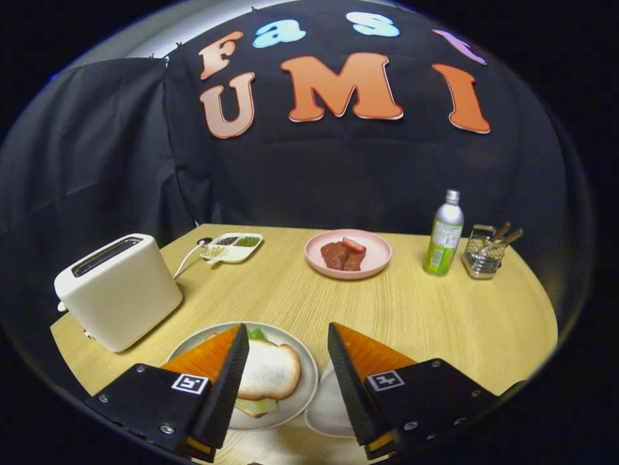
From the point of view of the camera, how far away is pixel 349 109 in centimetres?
55.1

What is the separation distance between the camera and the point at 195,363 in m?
0.08

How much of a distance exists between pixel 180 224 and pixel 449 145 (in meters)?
1.22

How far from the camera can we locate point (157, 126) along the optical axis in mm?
734

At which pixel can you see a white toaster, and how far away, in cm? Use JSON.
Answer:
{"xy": [117, 291], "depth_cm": 20.7}

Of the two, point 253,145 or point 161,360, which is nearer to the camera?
point 161,360

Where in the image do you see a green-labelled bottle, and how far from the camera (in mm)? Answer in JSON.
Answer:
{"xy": [443, 236], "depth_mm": 352}

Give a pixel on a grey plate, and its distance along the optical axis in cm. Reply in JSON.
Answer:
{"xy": [307, 382], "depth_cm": 18.6}

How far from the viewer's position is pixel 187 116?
2.453 feet

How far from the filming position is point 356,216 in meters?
0.71

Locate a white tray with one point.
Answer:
[331,409]

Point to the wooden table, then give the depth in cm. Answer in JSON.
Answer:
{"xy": [449, 322], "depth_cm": 26.8}

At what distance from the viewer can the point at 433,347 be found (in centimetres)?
22.9

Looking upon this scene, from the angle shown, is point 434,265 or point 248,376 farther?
point 434,265

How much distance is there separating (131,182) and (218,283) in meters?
0.80

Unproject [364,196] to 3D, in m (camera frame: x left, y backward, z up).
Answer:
(-0.181, -0.668, 0.134)

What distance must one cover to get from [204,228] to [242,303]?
543 millimetres

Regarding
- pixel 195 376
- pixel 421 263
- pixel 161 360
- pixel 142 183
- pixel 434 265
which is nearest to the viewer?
pixel 195 376

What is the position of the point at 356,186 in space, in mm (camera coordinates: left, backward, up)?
(-154, -665, 172)

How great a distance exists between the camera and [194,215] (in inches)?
39.56

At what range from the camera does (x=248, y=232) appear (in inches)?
28.16

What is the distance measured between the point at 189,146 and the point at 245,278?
83.3cm
